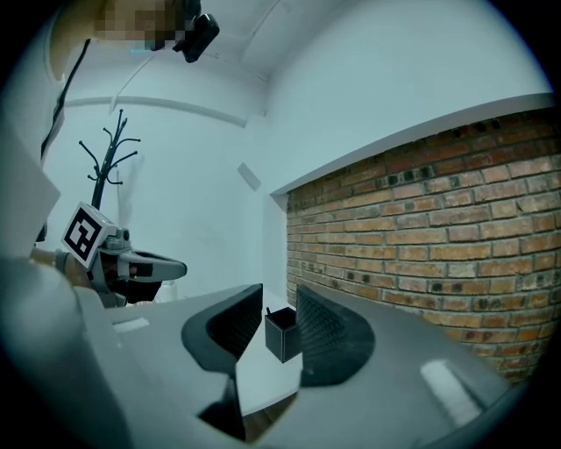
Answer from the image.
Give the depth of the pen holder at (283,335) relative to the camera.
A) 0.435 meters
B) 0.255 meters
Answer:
B
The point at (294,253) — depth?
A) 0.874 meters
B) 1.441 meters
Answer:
A
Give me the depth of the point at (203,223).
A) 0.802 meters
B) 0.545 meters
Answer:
A
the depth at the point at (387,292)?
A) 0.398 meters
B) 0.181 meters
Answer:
A
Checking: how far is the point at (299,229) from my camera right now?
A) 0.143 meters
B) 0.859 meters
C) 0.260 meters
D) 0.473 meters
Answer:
B
